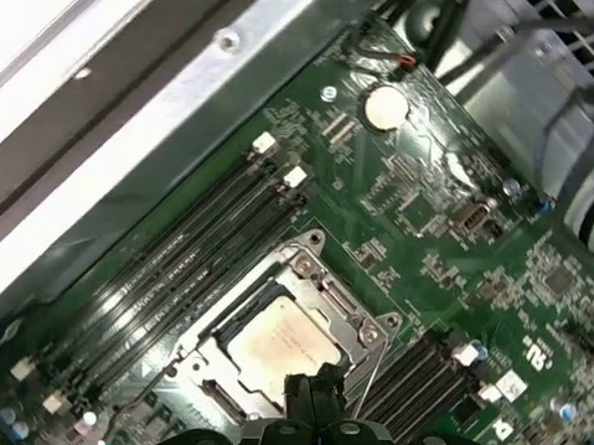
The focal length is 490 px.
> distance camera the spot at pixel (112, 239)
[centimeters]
22.6 cm.
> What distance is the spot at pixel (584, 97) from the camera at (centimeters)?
26.2 cm.
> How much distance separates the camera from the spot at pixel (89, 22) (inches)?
9.5 in.
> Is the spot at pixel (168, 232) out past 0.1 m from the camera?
Yep.
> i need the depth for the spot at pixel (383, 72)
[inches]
9.4 in.
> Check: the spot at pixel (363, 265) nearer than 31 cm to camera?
Yep.
